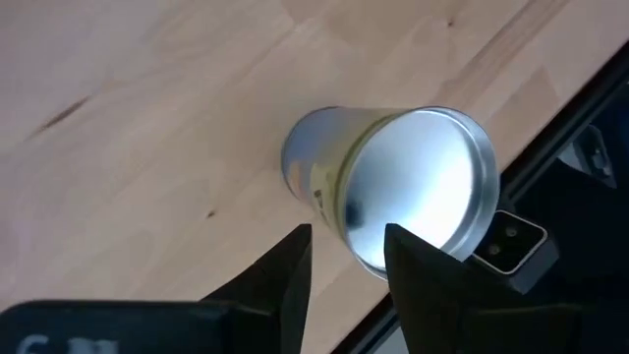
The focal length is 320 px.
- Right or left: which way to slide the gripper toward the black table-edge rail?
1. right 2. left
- 1.
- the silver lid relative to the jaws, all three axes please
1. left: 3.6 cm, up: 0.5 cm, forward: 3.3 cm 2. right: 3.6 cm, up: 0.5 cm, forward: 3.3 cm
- 2.
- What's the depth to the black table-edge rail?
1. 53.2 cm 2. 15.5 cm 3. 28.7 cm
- 3.
